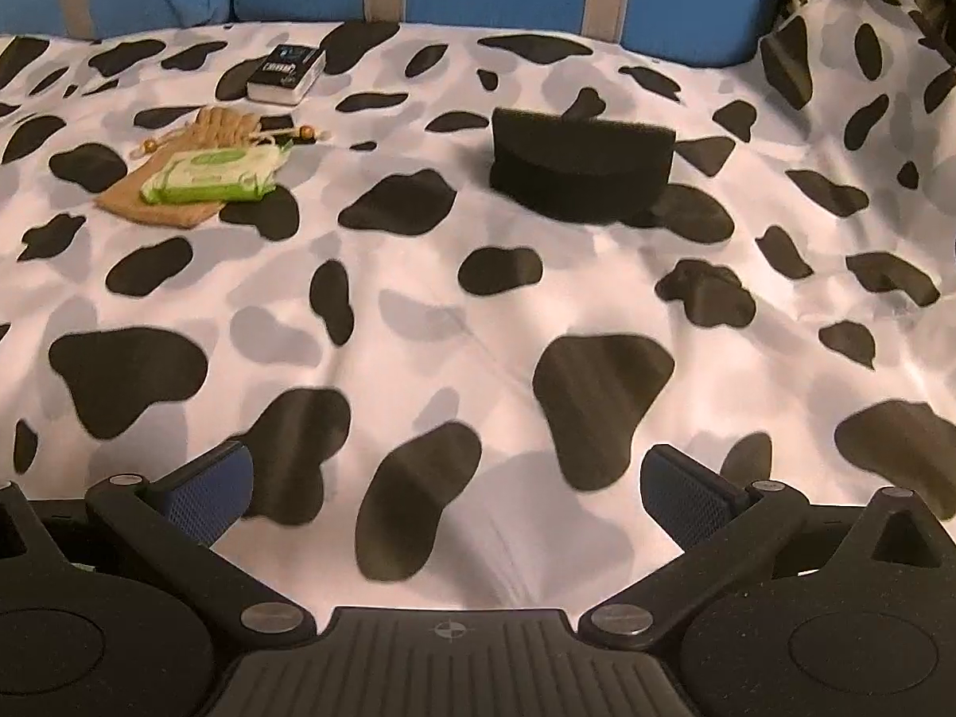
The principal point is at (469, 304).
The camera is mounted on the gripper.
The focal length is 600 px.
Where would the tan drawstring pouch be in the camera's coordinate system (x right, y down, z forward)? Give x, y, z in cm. (-19.0, -6.3, 37.6)
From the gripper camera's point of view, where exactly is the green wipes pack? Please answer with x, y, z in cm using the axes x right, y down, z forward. (-16.3, -8.9, 38.2)
